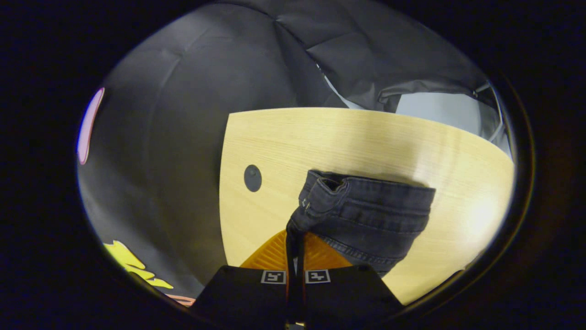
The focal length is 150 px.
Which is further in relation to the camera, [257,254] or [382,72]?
[382,72]

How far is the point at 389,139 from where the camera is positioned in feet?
0.47

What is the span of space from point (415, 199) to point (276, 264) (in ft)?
0.49

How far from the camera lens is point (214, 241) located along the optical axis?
0.36 metres

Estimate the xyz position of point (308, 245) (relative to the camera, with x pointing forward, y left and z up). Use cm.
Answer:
(11.2, -1.3, -7.6)

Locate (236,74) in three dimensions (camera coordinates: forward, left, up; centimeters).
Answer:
(26.6, 14.0, 25.9)

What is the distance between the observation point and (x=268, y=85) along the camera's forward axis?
13.26 inches

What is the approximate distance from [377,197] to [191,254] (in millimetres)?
479

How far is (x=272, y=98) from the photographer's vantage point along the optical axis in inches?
14.36

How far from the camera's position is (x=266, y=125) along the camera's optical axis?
0.26 metres

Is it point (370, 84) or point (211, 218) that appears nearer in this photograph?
point (211, 218)

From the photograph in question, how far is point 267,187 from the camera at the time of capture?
0.26 m

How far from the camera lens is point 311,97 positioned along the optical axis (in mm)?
506

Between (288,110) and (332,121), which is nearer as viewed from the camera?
(332,121)

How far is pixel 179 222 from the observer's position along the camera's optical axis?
0.830 ft

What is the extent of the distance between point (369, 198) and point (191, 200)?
36.1 cm

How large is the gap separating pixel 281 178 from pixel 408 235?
20.8cm

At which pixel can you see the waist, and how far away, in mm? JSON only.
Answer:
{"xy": [361, 206], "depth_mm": 145}
